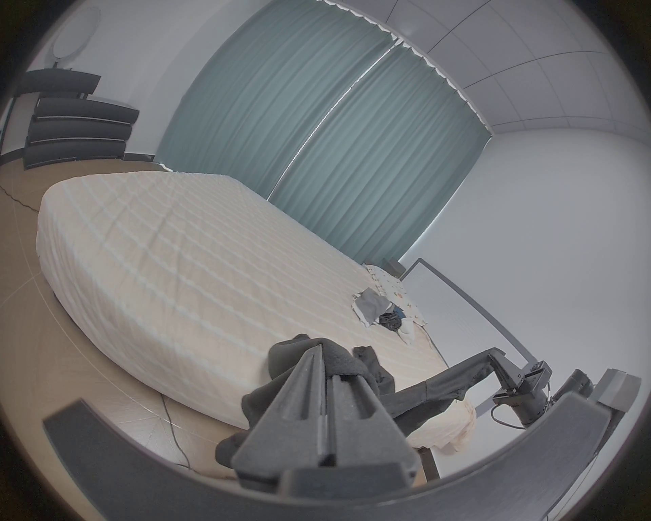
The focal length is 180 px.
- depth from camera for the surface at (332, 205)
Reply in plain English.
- From where the picture was taken, the surface at (332, 205) is about 186 centimeters away.
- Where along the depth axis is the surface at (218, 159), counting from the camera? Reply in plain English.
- The surface at (218, 159) lies at roughly 159 centimeters from the camera.
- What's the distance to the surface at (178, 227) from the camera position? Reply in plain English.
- In camera coordinates, the surface at (178, 227) has a depth of 46 centimeters.
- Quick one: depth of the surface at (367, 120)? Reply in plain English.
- The surface at (367, 120) lies at roughly 150 centimeters from the camera.
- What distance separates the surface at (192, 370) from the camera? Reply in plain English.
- The surface at (192, 370) lies at roughly 24 centimeters from the camera.
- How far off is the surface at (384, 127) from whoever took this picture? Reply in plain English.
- The distance from the camera to the surface at (384, 127) is 153 centimeters.
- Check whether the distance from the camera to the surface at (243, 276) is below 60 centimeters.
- Yep
